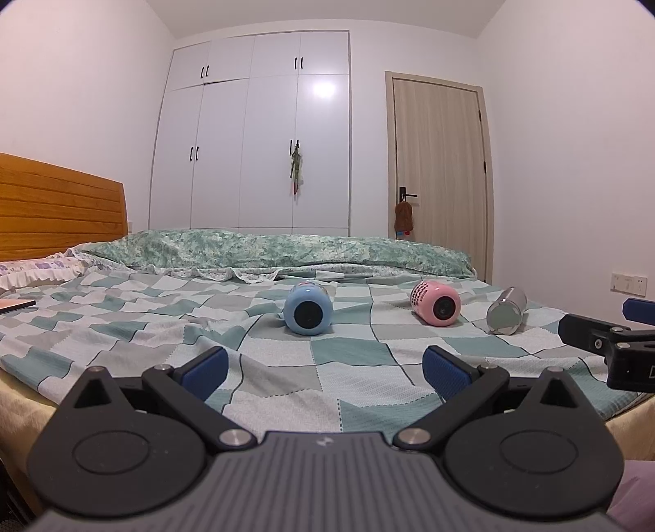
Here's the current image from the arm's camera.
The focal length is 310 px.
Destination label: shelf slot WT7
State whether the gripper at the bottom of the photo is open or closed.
Open, holding nothing
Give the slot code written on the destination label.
The slot code is WT7.
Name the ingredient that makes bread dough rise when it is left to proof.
Yeast
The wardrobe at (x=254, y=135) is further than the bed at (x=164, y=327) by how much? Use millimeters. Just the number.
1820
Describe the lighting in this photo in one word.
Bright
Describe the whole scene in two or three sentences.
A black gripper with blue pads reaches toward a bed covered with a green, grey and white checked sheet. A blue item, a pink item and a clear container lie on the bed. Behind it are a tall white wardrobe and a light wooden door.
